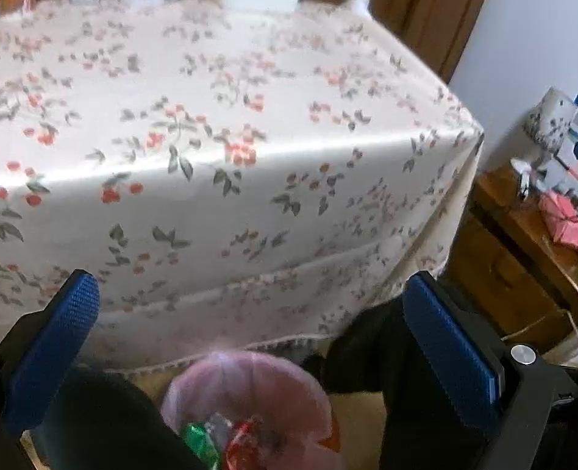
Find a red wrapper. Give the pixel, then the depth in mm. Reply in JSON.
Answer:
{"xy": [244, 446], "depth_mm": 709}

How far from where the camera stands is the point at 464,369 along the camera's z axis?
0.080 meters

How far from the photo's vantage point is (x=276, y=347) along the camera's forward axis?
2.525 feet

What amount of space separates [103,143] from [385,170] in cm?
32.0

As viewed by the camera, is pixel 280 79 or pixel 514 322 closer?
pixel 280 79

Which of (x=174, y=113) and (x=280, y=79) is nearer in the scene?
(x=174, y=113)

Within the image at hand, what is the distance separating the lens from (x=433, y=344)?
0.097 meters

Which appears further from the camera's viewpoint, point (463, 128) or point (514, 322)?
point (514, 322)

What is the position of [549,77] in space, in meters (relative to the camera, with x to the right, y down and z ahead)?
(0.997, -0.526, 1.065)

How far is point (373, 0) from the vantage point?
2.907ft

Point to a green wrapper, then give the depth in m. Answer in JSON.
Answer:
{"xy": [198, 438], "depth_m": 0.686}

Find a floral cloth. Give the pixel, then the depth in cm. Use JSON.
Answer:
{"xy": [164, 141], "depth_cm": 30.7}

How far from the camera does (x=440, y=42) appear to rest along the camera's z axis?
115.5cm

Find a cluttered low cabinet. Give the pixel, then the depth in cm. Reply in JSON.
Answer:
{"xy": [528, 227], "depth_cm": 92.8}

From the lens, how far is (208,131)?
331mm

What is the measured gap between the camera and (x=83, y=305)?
0.319ft

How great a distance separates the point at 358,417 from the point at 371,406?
0.052 m

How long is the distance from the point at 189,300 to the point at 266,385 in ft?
0.998

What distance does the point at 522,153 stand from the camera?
4.128ft

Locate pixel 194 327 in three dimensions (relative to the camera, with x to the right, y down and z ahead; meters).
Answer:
(-0.137, 0.141, 0.542)

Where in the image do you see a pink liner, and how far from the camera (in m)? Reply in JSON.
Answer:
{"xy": [296, 380], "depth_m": 0.639}

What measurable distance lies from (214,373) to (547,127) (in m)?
1.198
